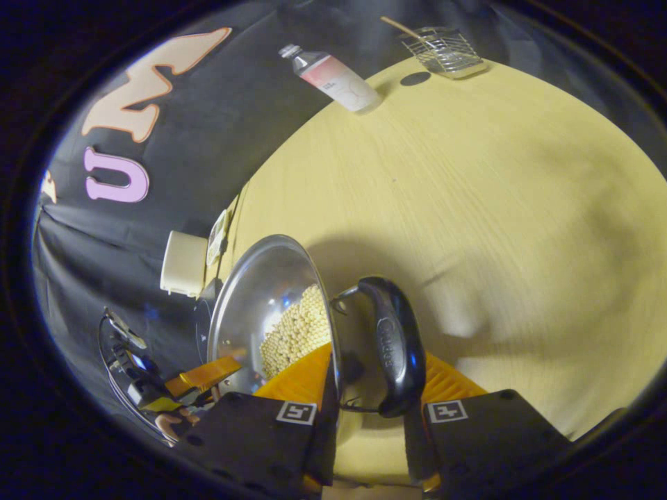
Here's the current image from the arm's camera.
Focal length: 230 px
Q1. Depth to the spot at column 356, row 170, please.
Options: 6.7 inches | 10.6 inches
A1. 10.6 inches

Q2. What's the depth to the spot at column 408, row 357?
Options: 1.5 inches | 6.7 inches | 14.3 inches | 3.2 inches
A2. 3.2 inches

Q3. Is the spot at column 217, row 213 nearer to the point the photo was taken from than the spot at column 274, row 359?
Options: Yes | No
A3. No

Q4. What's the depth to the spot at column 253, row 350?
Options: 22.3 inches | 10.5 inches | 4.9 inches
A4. 10.5 inches

